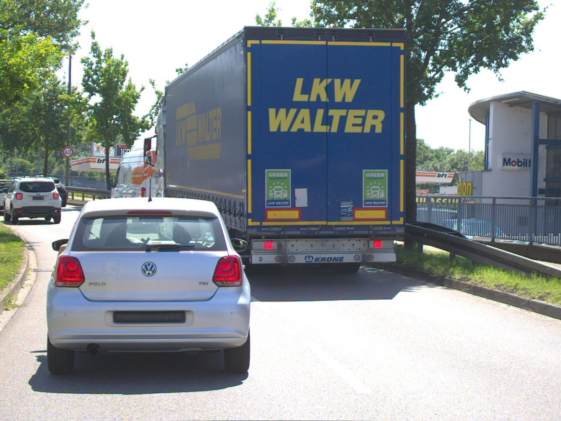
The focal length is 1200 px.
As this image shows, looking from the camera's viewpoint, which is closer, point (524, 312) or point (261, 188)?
point (524, 312)

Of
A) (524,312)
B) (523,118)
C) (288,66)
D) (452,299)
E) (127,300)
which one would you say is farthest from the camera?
(523,118)

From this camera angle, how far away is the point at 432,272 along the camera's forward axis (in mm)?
20133

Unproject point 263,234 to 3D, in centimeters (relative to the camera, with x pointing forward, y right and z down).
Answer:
(1849, -26, 36)

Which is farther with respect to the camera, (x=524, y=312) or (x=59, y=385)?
(x=524, y=312)

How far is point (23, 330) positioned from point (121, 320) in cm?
432

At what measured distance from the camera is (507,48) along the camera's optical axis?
23187 millimetres

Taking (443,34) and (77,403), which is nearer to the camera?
(77,403)

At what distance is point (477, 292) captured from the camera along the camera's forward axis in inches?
698

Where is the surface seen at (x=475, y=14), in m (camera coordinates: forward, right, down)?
(23.52, 3.81, -3.80)

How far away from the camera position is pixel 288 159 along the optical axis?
18.5 meters

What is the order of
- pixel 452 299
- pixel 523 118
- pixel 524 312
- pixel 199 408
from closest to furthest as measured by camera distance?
pixel 199 408, pixel 524 312, pixel 452 299, pixel 523 118

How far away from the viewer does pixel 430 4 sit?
2617 cm

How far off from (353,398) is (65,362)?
2267 mm

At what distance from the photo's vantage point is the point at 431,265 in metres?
20.8

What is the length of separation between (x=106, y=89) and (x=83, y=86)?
298 inches

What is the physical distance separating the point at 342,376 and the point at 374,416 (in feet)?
5.79

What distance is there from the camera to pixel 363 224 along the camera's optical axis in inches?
736

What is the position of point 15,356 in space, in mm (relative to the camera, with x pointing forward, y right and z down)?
(10954, -2420, 1329)

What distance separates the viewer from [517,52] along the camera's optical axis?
22.9m

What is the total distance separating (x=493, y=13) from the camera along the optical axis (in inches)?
923

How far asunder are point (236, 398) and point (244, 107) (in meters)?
11.3

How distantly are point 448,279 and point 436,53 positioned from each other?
5.77 metres
